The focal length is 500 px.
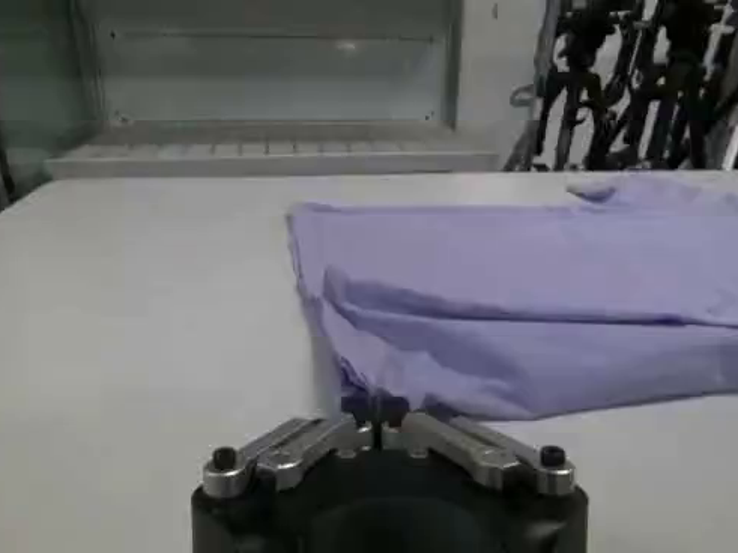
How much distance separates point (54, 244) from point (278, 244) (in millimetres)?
191

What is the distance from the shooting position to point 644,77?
3.845 ft

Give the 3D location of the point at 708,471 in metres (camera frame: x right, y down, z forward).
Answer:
(0.147, 0.084, 0.220)

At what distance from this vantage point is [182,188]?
0.561m

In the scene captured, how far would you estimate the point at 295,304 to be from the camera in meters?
0.333

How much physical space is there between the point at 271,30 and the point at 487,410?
1.207 meters

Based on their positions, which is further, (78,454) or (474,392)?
(474,392)

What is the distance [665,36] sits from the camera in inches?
48.57

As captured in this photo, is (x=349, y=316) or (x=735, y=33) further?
(x=735, y=33)

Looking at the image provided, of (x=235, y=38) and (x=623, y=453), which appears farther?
(x=235, y=38)

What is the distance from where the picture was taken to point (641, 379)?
0.270 meters

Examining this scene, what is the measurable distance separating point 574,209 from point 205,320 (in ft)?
1.314

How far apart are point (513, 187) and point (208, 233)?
0.368 meters

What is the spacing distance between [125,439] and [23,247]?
0.900 feet

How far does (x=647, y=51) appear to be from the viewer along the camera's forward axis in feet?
3.760

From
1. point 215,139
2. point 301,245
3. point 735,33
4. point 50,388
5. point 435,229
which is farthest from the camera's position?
point 735,33

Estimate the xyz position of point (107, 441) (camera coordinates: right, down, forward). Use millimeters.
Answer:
(-117, 74, 214)

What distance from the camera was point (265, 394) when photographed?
0.249m

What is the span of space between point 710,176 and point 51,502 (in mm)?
810

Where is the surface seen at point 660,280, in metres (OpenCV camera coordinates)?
(0.219, 0.003, 0.385)

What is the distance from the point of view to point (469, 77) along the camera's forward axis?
1.314m

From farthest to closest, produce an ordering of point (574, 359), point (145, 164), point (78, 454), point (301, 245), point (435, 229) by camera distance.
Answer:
point (145, 164)
point (435, 229)
point (301, 245)
point (574, 359)
point (78, 454)

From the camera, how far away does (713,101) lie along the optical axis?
1.401 metres
